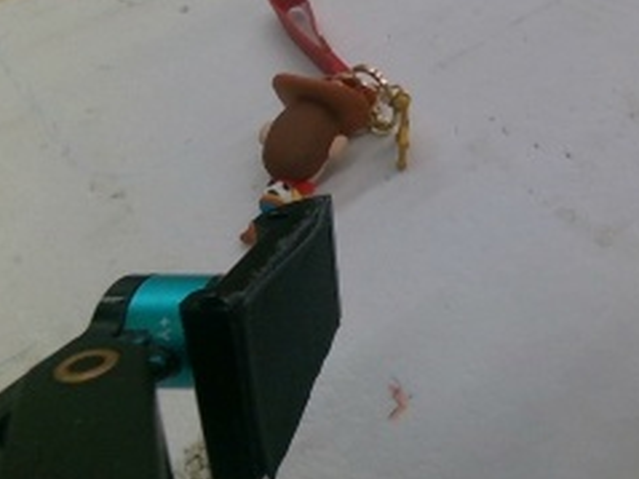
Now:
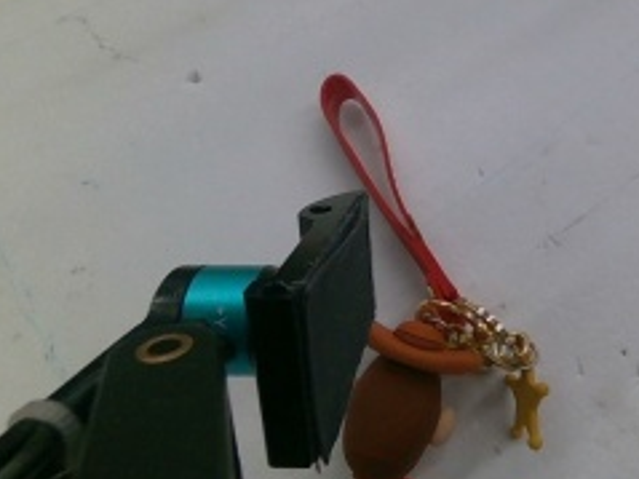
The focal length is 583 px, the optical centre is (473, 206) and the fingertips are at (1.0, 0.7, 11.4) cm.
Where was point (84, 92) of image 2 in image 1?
[105, 24]
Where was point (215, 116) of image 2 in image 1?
[196, 27]
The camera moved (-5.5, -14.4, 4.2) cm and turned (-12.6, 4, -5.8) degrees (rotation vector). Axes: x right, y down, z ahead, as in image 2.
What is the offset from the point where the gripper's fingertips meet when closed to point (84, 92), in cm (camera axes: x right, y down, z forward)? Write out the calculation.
In image 1: (105, 24)
Lens distortion: small
Corrected for the turn = (105, 24) rotated by (12.6, -4, 5.8) degrees = (30, -191)
Shift in y = -191 − 92 = -283 px
Pixels from centre = -191 − 206 = -397 px
Depth = (focal length × move down − pixels from centre × move ahead) / shift = (583 × (-14.4) − (-397) × 4.2) / (-283) = (-8395.2 − (-1667.4)) / (-283) = -6727.8 / (-283) = 23.8 cm
Right of the camera ≈ -16.1 cm
Down from the camera ≈ -4.7 cm
From the fingertips = (right, down, depth) − fingertips = (-16.1, -4.7, 23.8) − (1.0, 0.7, 11.4) = (-17.1, -5.4, 12.4) cm
Would closing now pinch that exact spot? no
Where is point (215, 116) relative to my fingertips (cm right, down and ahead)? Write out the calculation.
In image 1: (196, 27)
Lens distortion: small
Corrected for the turn = (196, 27) rotated by (12.6, -4, 5.8) degrees = (140, -172)
Shift in y = -172 − 116 = -288 px
Pixels from centre = -172 − 206 = -378 px
Depth = (focal length × move down − pixels from centre × move ahead) / shift = (583 × (-14.4) − (-378) × 4.2) / (-288) = (-8395.2 − (-1587.6)) / (-288) = -6807.6 / (-288) = 23.6 cm
Right of the camera = (x − centre x) × depth / focal length = (215 − 473) × 23.6 / 583 = -10.4 cm
Down from the camera = (y − centre y) × depth / focal length = (116 − 206) × 23.6 / 583 = -3.6 cm
From the fingertips = (right, down, depth) − fingertips = (-10.4, -3.6, 23.6) − (1.0, 0.7, 11.4) = (-11.4, -4.3, 12.2) cm
Would closing now pinch that exact spot? no
